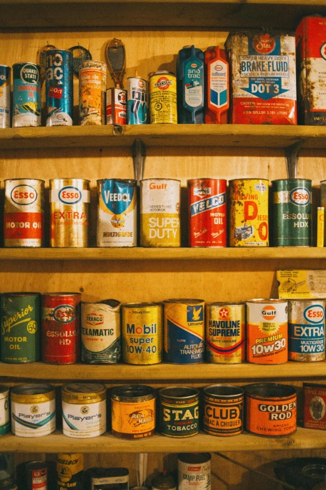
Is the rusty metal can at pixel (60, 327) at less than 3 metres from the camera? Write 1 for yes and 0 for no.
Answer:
1
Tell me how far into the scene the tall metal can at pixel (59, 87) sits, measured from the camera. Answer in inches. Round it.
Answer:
It's 57 inches away.
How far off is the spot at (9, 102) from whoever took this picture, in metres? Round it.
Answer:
I'd say 1.46 metres.
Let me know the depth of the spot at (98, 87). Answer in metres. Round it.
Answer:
Roughly 1.44 metres.
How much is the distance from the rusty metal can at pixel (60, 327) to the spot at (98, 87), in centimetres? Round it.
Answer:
Just about 58 centimetres.
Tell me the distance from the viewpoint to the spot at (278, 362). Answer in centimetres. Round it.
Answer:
Somewhere near 140 centimetres.
